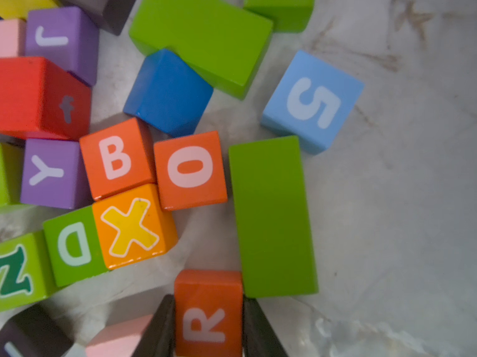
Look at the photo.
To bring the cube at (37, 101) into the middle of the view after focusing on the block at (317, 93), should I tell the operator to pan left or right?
left

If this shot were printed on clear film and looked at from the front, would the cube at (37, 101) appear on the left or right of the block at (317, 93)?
left

